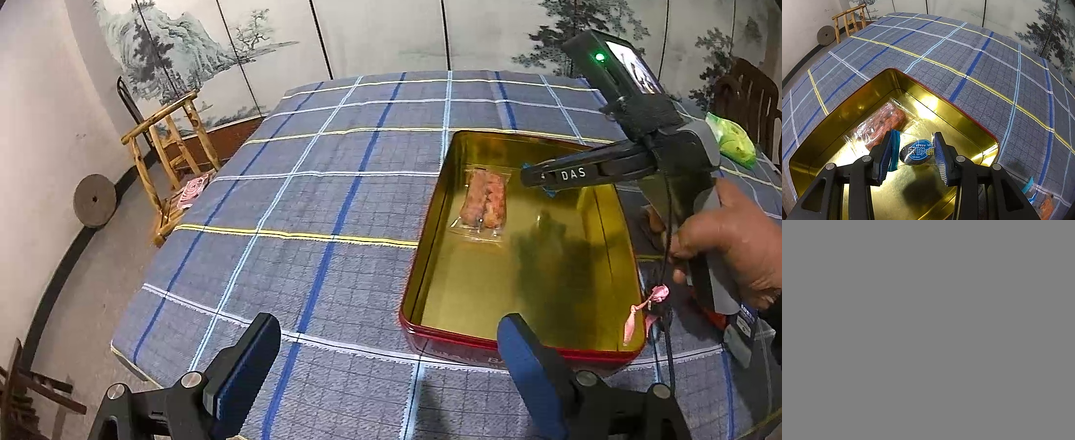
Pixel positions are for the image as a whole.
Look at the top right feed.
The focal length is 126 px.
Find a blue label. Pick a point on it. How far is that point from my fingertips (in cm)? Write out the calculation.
Where the fingertips would meet: pixel (914, 136), depth: about 12.9 cm
Blue label: pixel (915, 153), depth: about 10.1 cm
Ahead = object depth - fingertip depth = 10.1 - 12.9 = -2.8 cm
Right of the fingertips: about 0.2 cm
Down from the fingertips: about 0.7 cm
Straight-line distance = sqrt(ahead^2 + right^2 + down^2) = sqrt((-2.8)^2 + 0.2^2 + 0.7^2) = 2.9 cm
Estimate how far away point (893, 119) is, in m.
0.16
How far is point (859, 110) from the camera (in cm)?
17.4
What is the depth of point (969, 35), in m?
0.30
